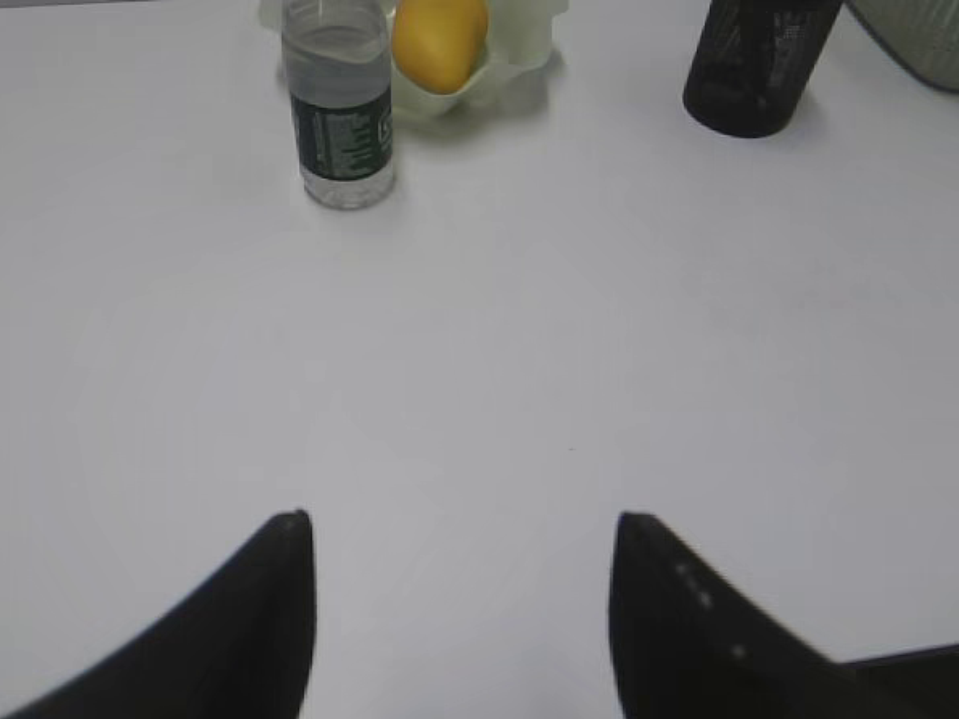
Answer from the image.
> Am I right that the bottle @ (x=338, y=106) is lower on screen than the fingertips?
no
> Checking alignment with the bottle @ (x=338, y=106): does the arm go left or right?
left
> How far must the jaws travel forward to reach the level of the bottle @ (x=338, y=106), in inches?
roughly 14.0 inches
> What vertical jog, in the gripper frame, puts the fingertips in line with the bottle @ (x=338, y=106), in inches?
up: 1.8 inches
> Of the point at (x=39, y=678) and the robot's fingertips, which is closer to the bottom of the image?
the point at (x=39, y=678)
